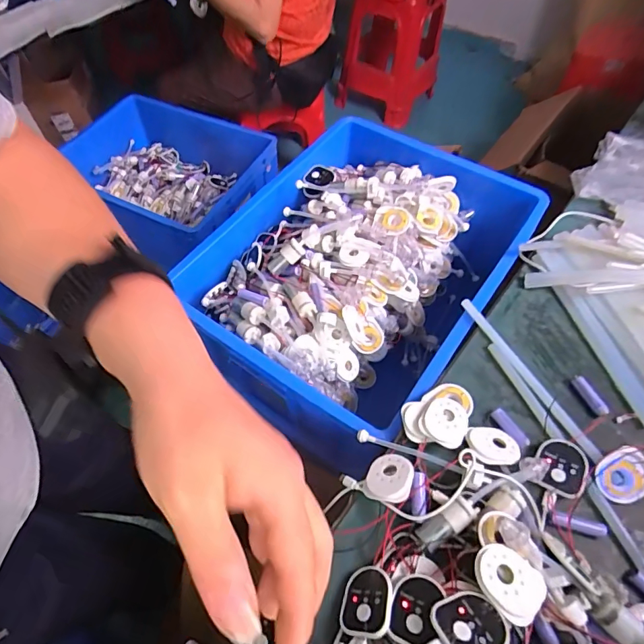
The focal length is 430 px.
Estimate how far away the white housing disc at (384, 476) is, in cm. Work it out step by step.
Opposite edges: (361, 483), (412, 483)
Physical size ≈ 5.4 cm
Apparent size = 412 - 361 = 51 px
Depth = focal length * physical size / apparent size = 430 * 5.4 / 51 = 45.5 cm
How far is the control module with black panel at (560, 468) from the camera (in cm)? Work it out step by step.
Opposite edges: (564, 439), (564, 497)
Physical size ≈ 6.2 cm
Apparent size = 497 - 439 = 58 px
Depth = focal length * physical size / apparent size = 430 * 6.2 / 58 = 46.0 cm
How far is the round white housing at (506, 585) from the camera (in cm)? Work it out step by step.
Opposite edges: (478, 551), (539, 611)
Physical size ≈ 7.5 cm
Apparent size = sqrt((539 - 478)^2 + (611 - 551)^2) = 86 px
Depth = focal length * physical size / apparent size = 430 * 7.5 / 86 = 37.5 cm
